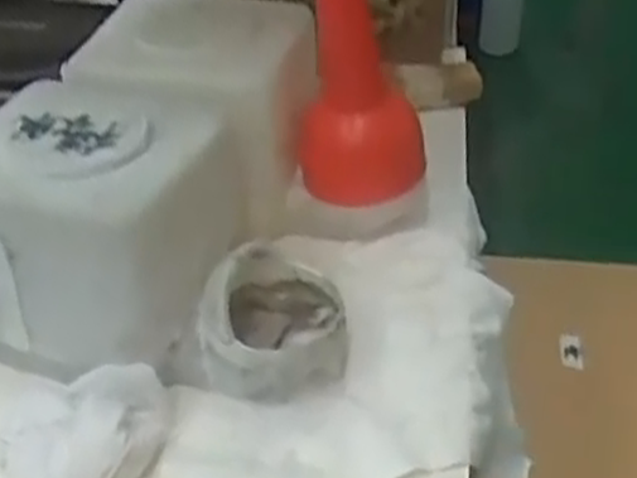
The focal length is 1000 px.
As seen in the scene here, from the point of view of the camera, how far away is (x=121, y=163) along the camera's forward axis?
17.46 inches

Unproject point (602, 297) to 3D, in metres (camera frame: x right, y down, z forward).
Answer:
(0.234, 0.048, 0.829)

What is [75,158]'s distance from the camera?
1.465ft

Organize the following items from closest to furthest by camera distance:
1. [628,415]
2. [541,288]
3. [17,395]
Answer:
[17,395] → [541,288] → [628,415]

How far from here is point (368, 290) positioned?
0.537m

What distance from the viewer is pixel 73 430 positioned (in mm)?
434

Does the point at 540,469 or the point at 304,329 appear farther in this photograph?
the point at 540,469

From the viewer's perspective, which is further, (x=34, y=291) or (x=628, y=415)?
(x=628, y=415)

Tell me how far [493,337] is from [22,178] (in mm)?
250

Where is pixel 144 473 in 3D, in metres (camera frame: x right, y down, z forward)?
(-0.077, 0.104, 0.441)

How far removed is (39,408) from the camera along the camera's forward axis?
0.462m

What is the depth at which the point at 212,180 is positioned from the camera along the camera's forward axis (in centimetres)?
49.4

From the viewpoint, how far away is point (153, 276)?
453mm

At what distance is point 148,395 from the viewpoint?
1.516 feet

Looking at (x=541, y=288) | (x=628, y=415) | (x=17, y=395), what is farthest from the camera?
(x=628, y=415)

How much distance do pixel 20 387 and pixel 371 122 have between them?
0.225 metres

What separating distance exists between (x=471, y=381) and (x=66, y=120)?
0.233 meters

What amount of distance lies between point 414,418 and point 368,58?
18.1 cm

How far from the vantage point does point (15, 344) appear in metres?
0.489

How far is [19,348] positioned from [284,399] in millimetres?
135

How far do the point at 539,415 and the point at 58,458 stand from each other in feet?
1.941

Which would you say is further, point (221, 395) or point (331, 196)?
point (331, 196)

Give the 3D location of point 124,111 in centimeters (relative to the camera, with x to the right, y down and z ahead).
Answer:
(-9.3, -6.1, 47.8)
